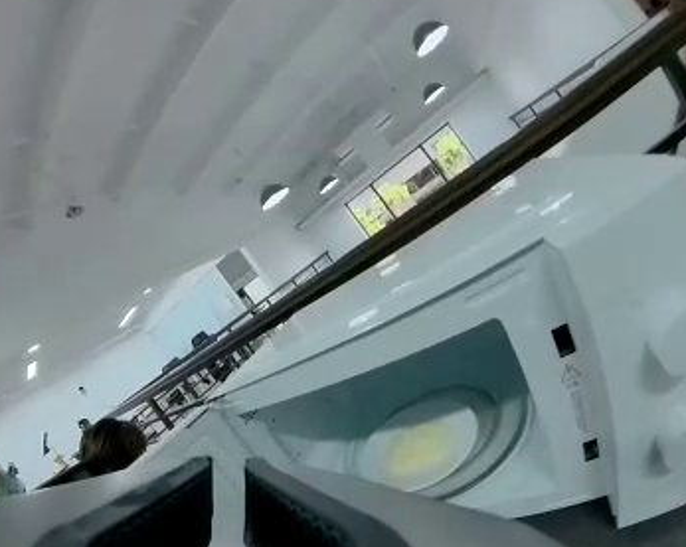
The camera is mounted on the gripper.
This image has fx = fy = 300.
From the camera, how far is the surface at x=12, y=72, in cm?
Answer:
125.8
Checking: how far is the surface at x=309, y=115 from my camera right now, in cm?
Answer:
571.3
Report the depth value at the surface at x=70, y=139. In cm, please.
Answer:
229.6
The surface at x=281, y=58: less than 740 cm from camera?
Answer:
Yes
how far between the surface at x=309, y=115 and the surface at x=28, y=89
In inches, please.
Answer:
190.4
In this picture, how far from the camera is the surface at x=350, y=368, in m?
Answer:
0.237
